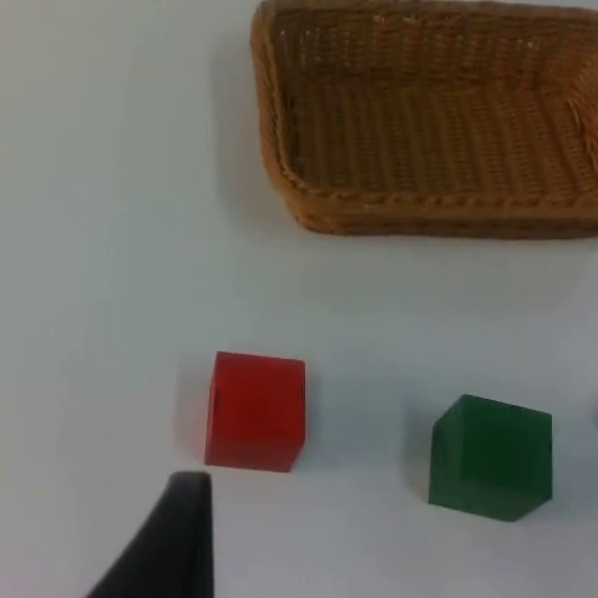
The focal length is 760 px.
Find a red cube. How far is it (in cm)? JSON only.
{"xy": [256, 410], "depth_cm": 40.1}
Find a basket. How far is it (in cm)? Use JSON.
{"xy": [430, 216], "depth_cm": 47.0}
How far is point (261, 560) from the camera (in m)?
0.411
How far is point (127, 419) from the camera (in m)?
0.442
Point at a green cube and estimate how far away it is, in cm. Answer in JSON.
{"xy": [491, 456], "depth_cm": 40.5}
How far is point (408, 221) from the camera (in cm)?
50.2
